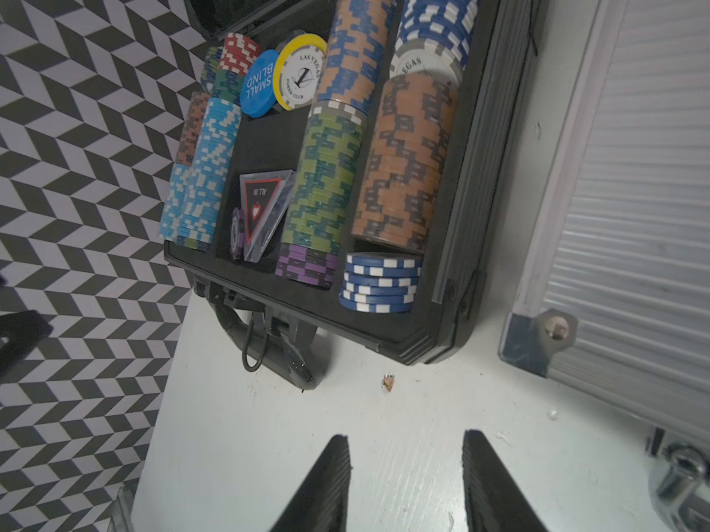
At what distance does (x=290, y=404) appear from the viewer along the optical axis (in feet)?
0.778

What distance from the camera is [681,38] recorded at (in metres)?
0.086

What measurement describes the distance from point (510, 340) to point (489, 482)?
41 mm

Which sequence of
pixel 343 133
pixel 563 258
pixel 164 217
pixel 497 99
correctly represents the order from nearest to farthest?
pixel 563 258
pixel 497 99
pixel 343 133
pixel 164 217

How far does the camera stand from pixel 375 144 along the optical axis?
0.129 m

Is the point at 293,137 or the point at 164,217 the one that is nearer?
the point at 293,137

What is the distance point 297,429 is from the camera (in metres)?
0.228

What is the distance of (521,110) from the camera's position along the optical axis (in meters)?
0.157

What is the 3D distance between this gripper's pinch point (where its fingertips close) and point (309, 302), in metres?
0.081

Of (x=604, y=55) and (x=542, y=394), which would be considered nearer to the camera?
(x=604, y=55)

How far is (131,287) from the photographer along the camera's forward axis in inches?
14.75

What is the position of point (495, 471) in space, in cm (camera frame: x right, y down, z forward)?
(3.5, 4.8, 7.1)

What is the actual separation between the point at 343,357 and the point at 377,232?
0.117 m

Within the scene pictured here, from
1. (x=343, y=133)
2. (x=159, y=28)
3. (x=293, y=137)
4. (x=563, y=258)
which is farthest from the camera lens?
(x=159, y=28)

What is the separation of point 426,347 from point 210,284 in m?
0.192

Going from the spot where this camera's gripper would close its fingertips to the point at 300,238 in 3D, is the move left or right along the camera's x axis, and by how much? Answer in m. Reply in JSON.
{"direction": "left", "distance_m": 0.038}

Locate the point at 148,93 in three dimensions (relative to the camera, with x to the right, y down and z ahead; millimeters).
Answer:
(-234, -183, 361)

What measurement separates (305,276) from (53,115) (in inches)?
13.78

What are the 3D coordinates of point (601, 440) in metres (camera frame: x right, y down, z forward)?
(0.104, 0.068, 0.117)

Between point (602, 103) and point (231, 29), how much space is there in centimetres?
31.6

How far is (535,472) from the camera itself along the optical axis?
12.9 cm

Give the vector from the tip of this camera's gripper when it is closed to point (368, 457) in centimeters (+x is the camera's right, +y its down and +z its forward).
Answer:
(-0.2, 5.9, 9.2)

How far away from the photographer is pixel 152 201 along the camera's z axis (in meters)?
0.379

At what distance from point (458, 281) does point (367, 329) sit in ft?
0.144

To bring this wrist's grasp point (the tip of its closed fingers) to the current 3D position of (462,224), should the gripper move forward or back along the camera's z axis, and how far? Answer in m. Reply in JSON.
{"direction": "forward", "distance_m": 0.027}

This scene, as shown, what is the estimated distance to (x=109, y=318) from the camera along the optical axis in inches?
14.38

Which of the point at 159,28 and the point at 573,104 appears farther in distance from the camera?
the point at 159,28
